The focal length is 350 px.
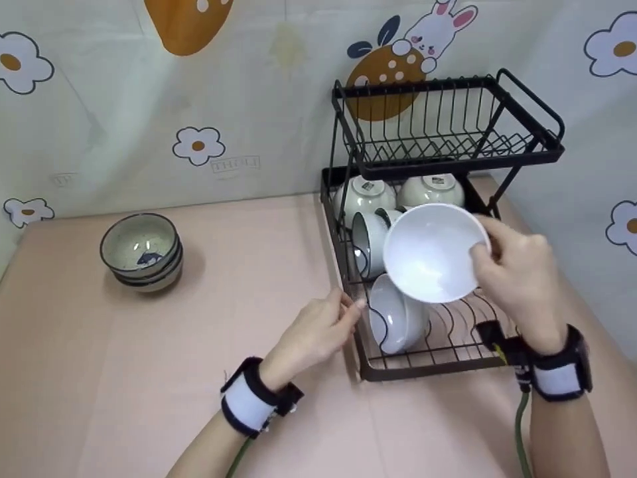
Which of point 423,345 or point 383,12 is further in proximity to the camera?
point 423,345

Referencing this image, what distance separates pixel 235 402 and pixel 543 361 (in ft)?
0.997

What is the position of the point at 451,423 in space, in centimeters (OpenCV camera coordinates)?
(17.8, 24.6, 48.0)

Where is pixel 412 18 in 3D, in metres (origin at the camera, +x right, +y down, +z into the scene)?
(0.130, -0.306, 0.490)

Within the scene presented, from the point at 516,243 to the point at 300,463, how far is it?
36.3 centimetres

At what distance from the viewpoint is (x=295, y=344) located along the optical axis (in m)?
0.379

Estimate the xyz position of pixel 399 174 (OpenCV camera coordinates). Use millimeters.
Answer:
(97, -78, 427)

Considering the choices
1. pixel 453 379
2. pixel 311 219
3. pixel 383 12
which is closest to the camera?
pixel 383 12

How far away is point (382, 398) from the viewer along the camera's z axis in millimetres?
496

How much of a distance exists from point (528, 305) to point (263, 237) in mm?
451

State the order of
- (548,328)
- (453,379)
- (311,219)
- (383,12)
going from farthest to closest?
1. (311,219)
2. (453,379)
3. (383,12)
4. (548,328)

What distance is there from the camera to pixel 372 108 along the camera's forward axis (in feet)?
1.783

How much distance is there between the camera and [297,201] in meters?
0.732

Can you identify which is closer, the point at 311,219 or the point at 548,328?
the point at 548,328

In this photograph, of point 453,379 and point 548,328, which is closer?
point 548,328

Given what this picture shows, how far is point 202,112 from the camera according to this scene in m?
0.532

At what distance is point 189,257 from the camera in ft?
2.078

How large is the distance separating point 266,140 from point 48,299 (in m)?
0.471

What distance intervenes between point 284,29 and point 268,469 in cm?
57.4

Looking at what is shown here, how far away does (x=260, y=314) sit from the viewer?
1.849 ft

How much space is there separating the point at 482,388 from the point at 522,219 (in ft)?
1.239

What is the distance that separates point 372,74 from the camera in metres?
0.551

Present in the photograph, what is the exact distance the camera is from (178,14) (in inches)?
15.59
